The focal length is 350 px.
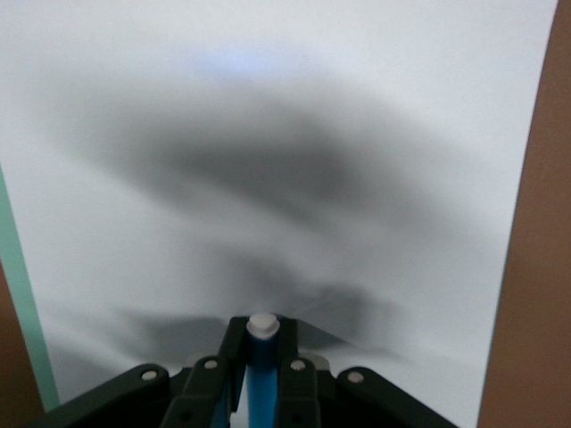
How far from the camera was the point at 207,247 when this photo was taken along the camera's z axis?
14.7 cm

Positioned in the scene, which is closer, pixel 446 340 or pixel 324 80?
pixel 324 80

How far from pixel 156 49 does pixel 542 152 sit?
6.02 inches

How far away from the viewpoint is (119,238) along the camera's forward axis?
0.482 feet

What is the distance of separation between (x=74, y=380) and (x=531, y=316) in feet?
0.722

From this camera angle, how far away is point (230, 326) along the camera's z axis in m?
0.149

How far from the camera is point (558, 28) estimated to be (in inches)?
4.82

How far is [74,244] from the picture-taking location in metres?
0.148

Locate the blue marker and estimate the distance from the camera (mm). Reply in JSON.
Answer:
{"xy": [262, 374], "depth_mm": 146}

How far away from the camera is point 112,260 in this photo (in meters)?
0.150

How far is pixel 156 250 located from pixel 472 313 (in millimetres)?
143

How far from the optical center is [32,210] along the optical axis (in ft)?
0.473

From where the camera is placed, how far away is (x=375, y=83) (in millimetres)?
127

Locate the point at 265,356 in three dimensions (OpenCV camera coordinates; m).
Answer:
(-0.009, 0.059, 0.144)

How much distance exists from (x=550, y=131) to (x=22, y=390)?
0.267 meters

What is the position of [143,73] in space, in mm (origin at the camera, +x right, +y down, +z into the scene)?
(-54, -53, 128)

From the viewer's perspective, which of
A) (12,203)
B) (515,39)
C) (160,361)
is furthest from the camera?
(160,361)

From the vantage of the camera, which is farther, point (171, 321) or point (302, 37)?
point (171, 321)
